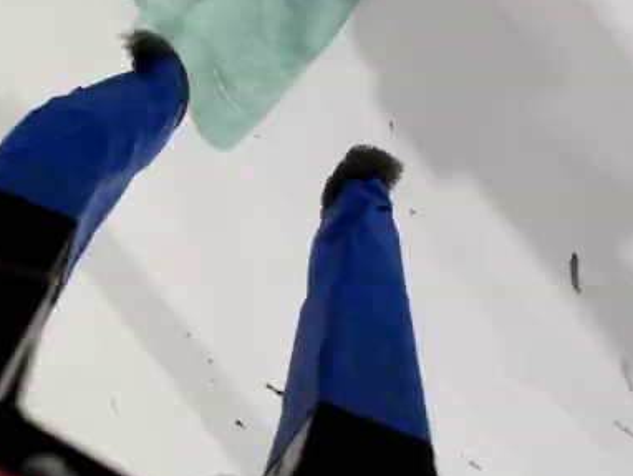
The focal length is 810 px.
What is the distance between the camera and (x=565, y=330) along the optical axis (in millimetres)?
217

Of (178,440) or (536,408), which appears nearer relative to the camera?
(536,408)

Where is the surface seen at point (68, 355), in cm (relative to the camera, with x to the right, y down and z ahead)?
(-11.6, 5.5, 38.4)

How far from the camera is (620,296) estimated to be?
0.674 ft

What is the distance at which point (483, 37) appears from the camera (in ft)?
0.654

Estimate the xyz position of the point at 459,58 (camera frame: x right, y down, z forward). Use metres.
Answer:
(0.036, -0.045, 0.205)

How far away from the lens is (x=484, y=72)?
0.664ft

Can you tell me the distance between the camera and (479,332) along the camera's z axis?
23.2 centimetres

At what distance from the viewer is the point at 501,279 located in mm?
222

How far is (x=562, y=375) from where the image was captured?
22.3cm

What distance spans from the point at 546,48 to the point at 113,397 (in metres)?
0.260

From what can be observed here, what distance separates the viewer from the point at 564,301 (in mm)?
214

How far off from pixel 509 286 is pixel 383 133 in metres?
0.055

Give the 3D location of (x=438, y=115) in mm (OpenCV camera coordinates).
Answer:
(32, -33, 214)

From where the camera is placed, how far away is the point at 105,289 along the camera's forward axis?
0.349 m

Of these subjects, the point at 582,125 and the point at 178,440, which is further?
the point at 178,440

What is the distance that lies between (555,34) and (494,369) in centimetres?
9.7

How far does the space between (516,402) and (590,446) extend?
2.3 centimetres

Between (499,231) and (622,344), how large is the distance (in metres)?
0.042
